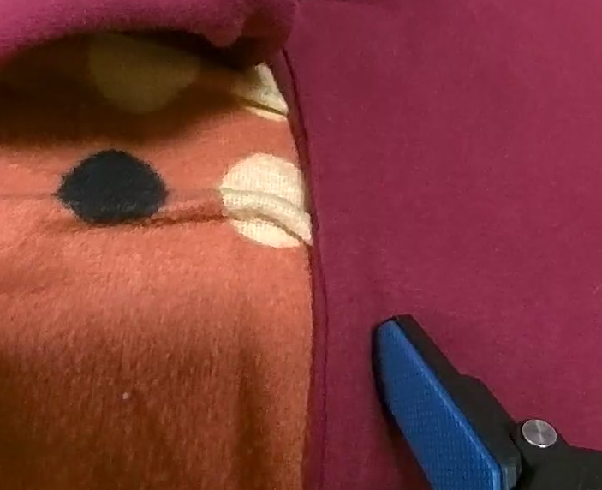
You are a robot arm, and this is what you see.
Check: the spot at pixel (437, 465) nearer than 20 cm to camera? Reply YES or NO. YES
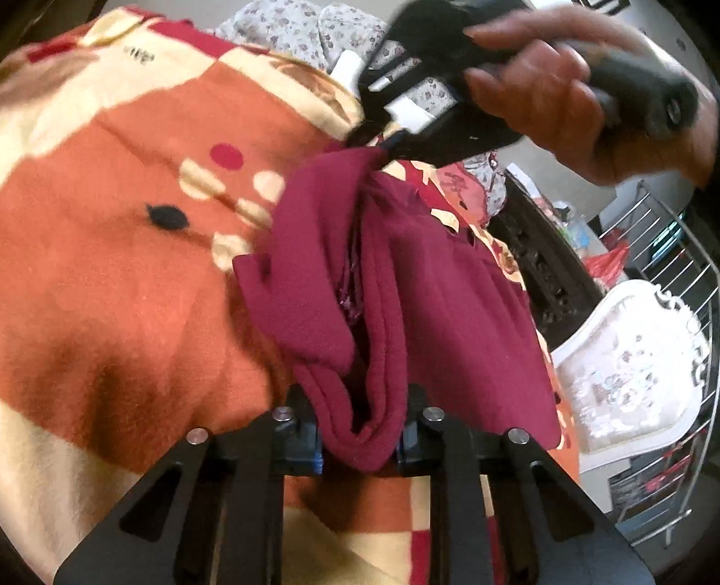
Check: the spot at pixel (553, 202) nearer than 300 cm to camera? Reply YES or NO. YES
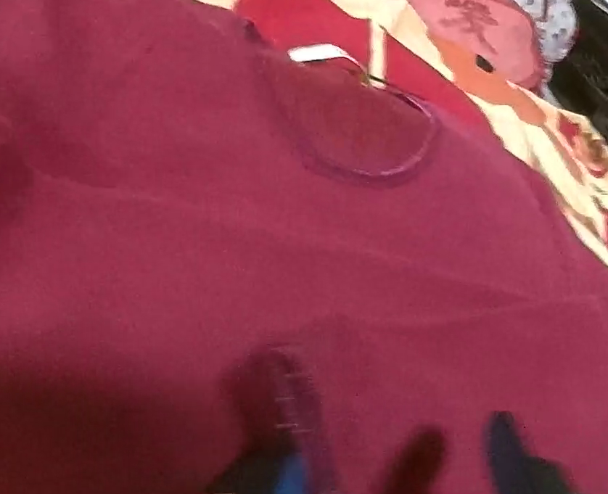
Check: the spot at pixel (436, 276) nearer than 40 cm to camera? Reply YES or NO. YES
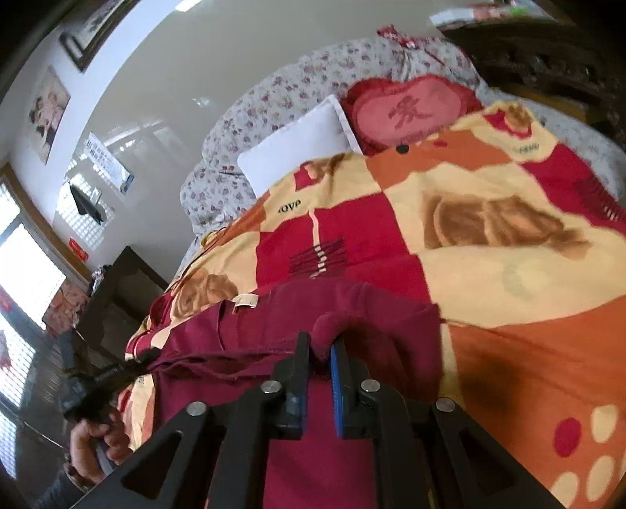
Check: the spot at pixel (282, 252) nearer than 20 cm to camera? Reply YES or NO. NO
